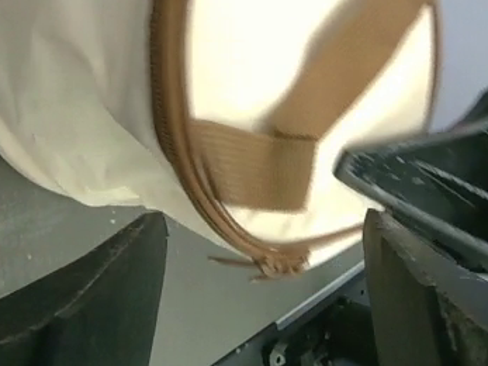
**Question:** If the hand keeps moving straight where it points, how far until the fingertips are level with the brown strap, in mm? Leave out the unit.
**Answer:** 31

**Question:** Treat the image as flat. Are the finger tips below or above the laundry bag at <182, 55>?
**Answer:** below

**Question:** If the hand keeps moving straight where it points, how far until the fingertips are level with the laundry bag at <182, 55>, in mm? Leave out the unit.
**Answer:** 37

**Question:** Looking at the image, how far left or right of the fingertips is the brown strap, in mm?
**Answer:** left 2

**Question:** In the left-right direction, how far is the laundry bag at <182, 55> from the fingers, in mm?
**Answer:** left 23

